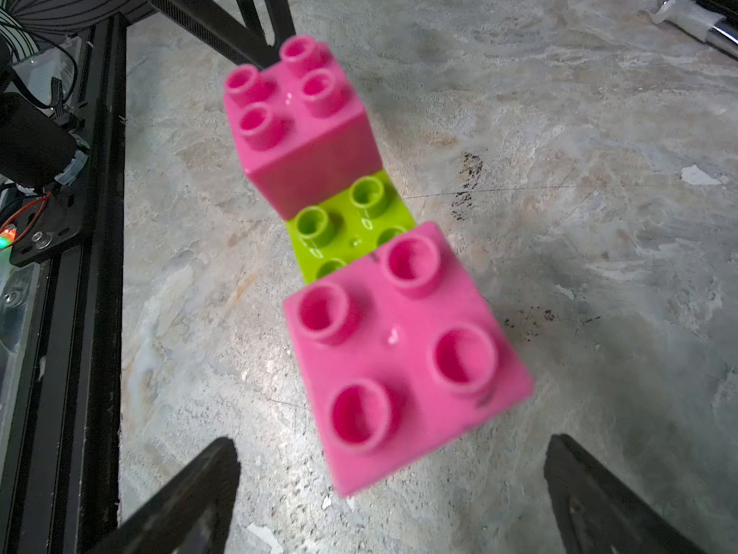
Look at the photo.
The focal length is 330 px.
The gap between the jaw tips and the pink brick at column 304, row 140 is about 82 mm.
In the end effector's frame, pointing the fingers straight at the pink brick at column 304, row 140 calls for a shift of 20 mm left and 77 mm up.
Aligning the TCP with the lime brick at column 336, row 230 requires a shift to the left.
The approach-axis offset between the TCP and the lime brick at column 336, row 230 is 21 mm.
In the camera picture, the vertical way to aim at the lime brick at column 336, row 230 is up.
